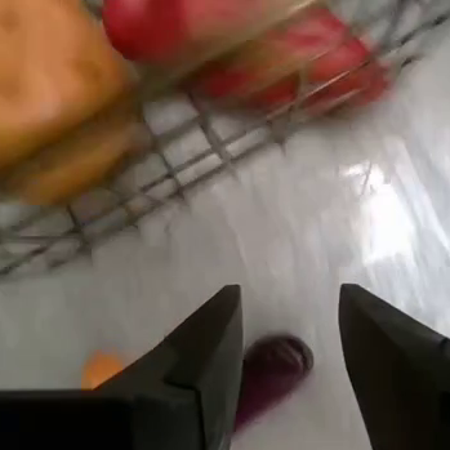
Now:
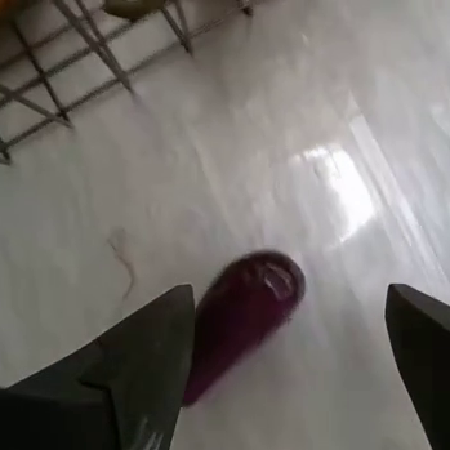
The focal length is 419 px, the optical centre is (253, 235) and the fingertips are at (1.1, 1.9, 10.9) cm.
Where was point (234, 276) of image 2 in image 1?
[257, 357]
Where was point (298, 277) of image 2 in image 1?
[307, 356]
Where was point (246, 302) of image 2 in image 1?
[268, 374]
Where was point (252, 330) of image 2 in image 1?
[271, 395]
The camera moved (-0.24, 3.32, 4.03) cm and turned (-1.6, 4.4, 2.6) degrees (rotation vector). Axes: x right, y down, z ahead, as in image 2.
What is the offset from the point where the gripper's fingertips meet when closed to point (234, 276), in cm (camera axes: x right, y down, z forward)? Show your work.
Same point in image 1: (257, 357)
Lens distortion: small
Corrected for the turn = (257, 357) rotated by (1.6, -4.4, -2.6) degrees = (230, 345)
Parallax in y = 345 − 276 = 69 px
Pixels from centre = 345 − 235 = 110 px
Depth = (focal length × move down − pixels from centre × move ahead) / parallax = (419 × 3.32 − 110 × 4.03) / 69 = (1391.08 − 443.3) / 69 = 947.78 / 69 = 13.7 cm
Right of the camera = (x − centre x) × depth / focal length = (234 − 253) × 13.7 / 419 = -0.6 cm
Down from the camera = (y − centre y) × depth / focal length = (276 − 235) × 13.7 / 419 = 1.3 cm
From the fingertips = (right, down, depth) − fingertips = (-0.6, 1.3, 13.7) − (1.1, 1.9, 10.9) = (-1.7, -0.6, 2.8) cm
Between the fingers? no
